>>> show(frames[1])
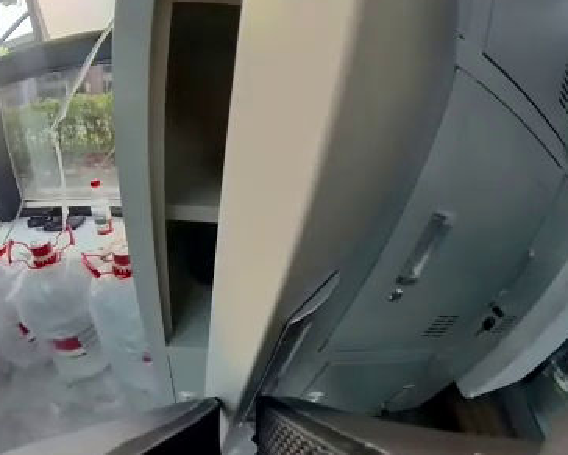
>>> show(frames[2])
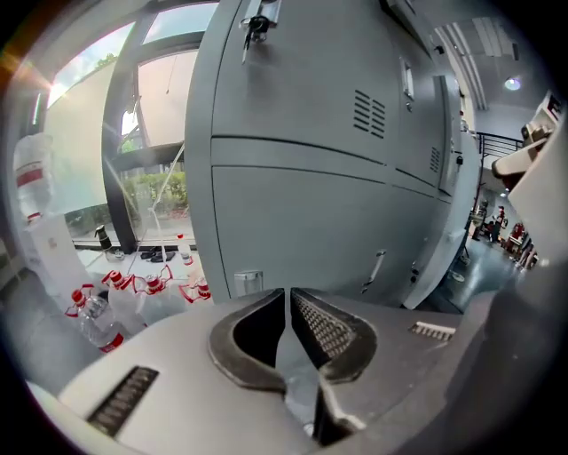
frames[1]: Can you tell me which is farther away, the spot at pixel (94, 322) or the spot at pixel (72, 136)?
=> the spot at pixel (72, 136)
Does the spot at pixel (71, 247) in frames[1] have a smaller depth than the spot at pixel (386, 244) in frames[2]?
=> no
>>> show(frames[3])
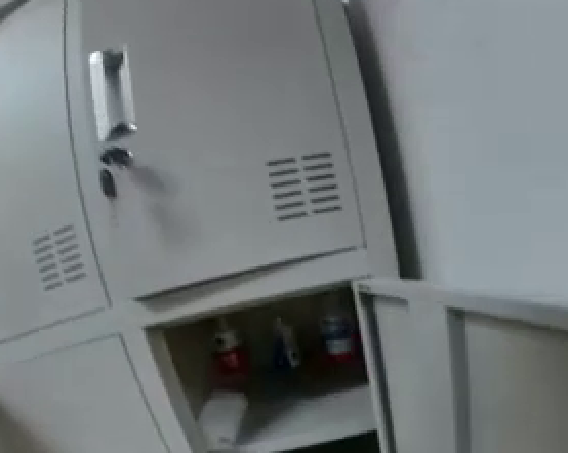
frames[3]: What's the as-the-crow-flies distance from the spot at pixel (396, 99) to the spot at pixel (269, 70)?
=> around 13 cm
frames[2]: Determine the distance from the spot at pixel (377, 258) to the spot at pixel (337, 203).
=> around 20 cm
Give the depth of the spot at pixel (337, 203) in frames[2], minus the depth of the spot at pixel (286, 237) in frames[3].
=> -13 cm
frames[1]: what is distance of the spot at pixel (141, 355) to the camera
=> around 50 cm
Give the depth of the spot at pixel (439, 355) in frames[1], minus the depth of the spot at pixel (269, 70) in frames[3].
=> 14 cm
